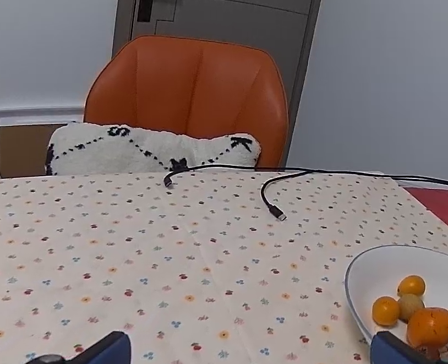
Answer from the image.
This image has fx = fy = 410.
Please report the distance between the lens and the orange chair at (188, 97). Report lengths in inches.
38.6 inches
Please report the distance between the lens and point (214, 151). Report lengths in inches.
34.7 inches
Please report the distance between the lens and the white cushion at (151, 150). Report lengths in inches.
34.4 inches
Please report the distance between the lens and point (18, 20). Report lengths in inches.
55.2 inches
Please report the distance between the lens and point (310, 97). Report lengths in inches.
71.9 inches
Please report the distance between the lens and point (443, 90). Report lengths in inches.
43.2 inches
